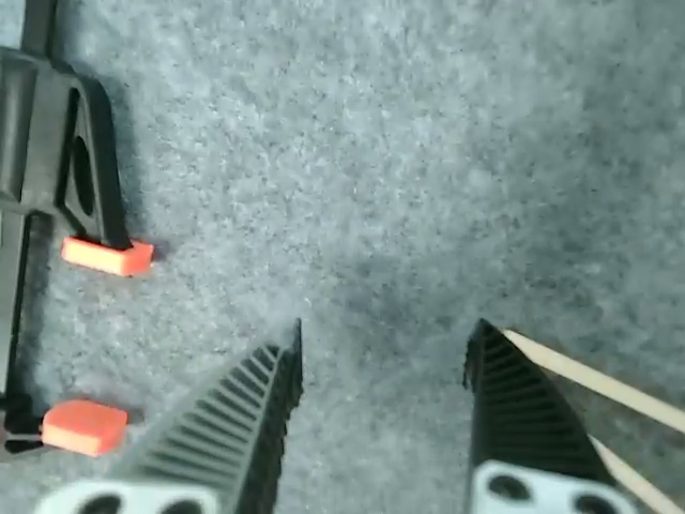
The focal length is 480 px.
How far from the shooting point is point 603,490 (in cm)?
7.2

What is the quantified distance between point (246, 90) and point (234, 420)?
0.086 metres

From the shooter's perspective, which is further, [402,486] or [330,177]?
[402,486]

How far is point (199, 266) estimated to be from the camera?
0.142m

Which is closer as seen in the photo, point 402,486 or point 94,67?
point 94,67

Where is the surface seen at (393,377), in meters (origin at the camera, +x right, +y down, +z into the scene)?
(0.016, 0.036, 0.148)

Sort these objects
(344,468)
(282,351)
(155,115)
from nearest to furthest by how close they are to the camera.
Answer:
(282,351) < (155,115) < (344,468)

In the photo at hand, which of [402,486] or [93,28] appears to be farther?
[402,486]

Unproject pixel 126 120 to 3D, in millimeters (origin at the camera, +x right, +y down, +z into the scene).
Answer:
(-59, -38, 134)

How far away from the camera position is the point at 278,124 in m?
0.133

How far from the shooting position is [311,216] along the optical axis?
138 millimetres

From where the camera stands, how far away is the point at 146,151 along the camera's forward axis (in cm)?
13.6

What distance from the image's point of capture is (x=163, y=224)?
14.0cm

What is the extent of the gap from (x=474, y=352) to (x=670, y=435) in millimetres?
85

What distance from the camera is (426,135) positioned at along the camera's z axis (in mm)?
132

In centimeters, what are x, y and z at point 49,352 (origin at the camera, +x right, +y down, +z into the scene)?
(-9.0, 2.9, 14.9)

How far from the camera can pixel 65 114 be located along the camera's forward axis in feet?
0.400

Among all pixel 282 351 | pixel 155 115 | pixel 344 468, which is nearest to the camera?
pixel 282 351

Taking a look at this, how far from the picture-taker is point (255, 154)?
13.5cm

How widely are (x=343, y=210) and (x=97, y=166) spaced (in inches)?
2.57

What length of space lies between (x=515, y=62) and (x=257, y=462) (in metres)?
0.115

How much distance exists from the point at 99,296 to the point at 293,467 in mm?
80

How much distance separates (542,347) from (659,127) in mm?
68
